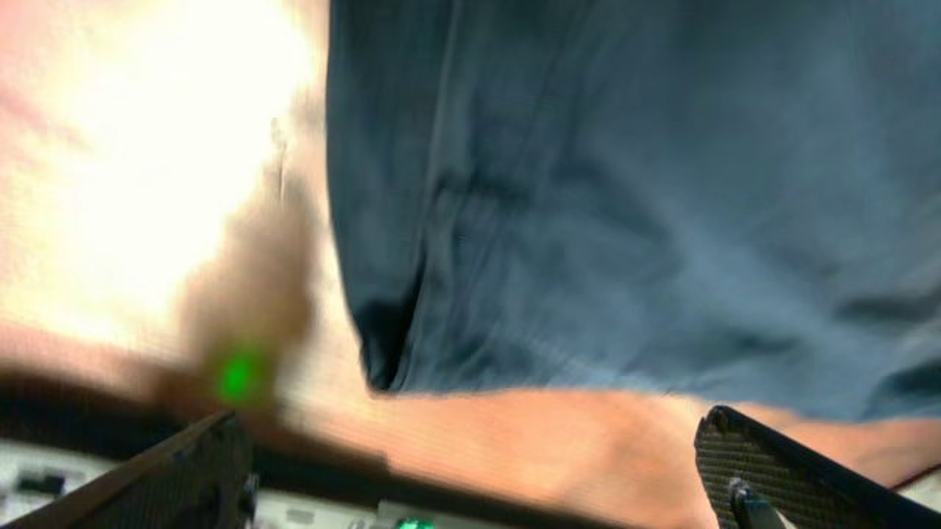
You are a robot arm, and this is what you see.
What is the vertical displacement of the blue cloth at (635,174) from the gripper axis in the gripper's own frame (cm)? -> up: 1.9
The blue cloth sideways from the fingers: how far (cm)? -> right: 6.8
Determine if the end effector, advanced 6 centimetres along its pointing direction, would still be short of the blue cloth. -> Yes.
